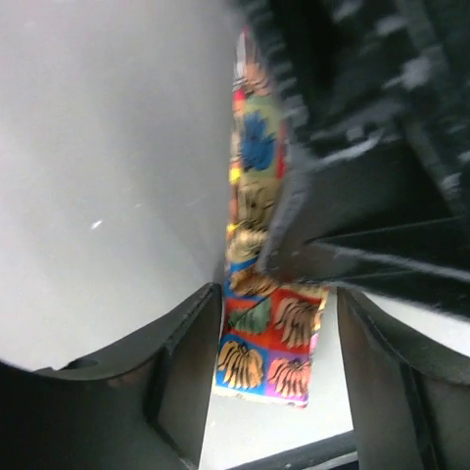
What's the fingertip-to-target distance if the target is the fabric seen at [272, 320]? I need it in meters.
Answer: Approx. 0.018 meters.
